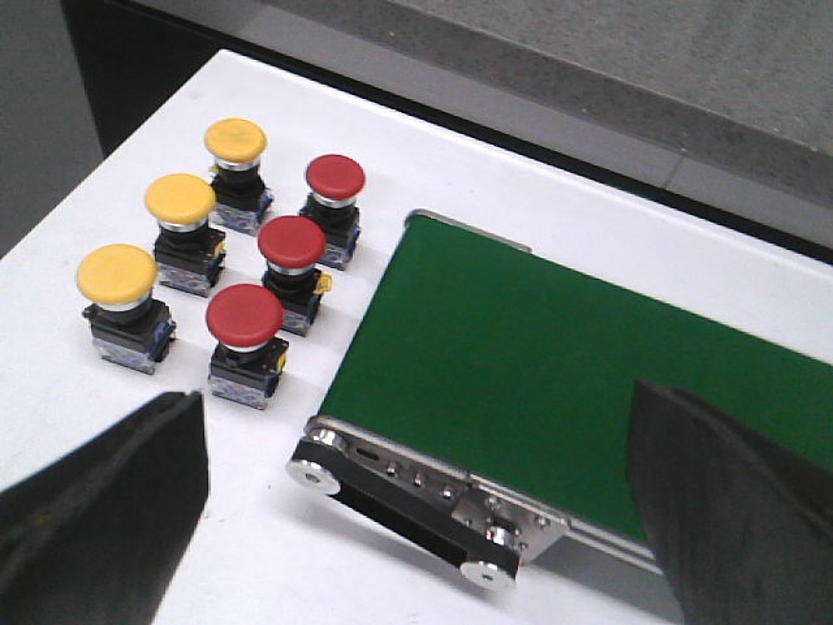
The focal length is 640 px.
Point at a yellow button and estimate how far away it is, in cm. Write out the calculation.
Position in the image: (180, 201)
Edges: (146, 193), (214, 206)
Size in the image = √((214 - 146)² + (206 - 193)²) = 69 px
True size ≈ 3.7 cm
Depth = focal length × true size / size in the image = 640 × 3.7 / 69 = 34.3 cm
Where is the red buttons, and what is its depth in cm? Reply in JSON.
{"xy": [293, 242], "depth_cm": 35.9}
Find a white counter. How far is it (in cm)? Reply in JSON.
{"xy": [327, 548], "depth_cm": 33.5}
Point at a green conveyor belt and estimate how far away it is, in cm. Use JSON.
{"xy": [547, 378], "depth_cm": 34.1}
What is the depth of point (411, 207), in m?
0.50
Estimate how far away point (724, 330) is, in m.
0.38
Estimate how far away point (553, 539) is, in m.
0.31
